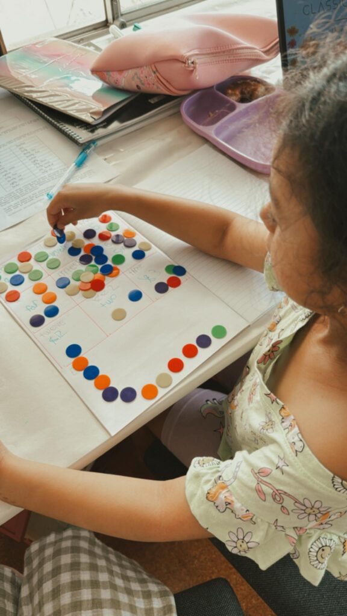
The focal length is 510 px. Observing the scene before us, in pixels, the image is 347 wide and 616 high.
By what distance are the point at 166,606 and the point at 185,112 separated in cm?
78

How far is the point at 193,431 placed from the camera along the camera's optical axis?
79 centimetres

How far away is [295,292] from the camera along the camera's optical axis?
471 millimetres

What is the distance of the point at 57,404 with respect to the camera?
577mm

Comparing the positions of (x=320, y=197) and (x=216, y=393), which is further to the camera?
(x=216, y=393)

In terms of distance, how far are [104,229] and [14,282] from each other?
0.52 ft

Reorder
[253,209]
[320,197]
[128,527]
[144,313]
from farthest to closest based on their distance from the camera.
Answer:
[253,209]
[144,313]
[128,527]
[320,197]

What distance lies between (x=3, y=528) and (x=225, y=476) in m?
0.62

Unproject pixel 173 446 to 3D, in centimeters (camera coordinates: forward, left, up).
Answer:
(79, 0, -21)

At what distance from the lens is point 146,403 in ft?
1.89

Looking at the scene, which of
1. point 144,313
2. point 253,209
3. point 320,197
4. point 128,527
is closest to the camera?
point 320,197

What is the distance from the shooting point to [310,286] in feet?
1.47

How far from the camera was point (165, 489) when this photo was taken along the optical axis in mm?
564

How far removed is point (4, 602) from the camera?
0.66m

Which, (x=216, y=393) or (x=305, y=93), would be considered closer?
(x=305, y=93)

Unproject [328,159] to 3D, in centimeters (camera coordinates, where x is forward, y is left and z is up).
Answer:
(38, -11, 11)

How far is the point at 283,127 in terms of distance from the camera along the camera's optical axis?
0.43m

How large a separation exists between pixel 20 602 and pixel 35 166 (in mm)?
652

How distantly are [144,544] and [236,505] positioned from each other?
68 centimetres

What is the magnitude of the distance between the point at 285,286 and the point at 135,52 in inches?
24.1

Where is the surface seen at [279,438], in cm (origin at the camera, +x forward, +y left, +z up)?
(53, -11, -14)

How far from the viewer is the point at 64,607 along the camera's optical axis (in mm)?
615

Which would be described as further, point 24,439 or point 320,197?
point 24,439
